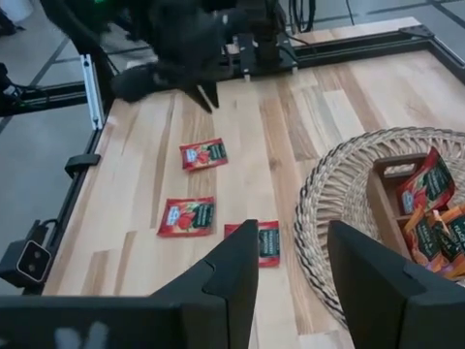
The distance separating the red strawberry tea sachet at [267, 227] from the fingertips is 33 centimeters.
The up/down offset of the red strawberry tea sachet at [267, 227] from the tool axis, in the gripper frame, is 16 centimeters down.
